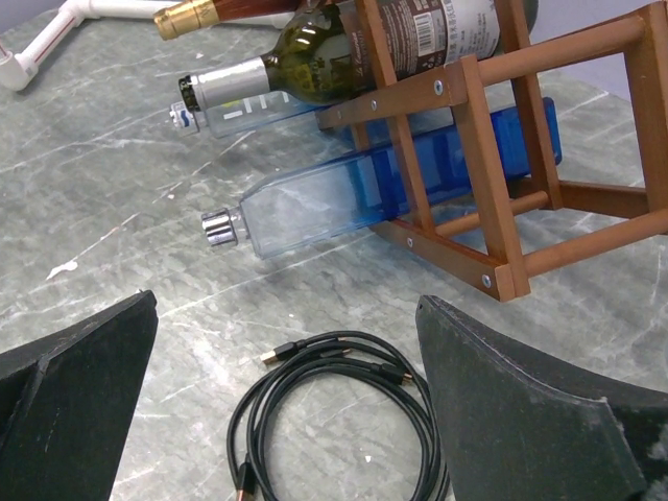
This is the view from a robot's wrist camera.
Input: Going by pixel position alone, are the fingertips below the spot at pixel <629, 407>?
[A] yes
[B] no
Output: [B] no
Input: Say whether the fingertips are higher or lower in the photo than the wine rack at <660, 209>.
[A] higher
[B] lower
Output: [B] lower
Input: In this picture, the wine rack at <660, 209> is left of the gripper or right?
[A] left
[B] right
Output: [B] right
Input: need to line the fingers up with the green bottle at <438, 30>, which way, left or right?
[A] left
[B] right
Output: [B] right
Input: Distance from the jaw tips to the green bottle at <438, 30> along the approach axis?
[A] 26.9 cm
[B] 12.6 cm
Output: [A] 26.9 cm
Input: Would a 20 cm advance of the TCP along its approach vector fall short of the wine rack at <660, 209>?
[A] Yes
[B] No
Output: [B] No
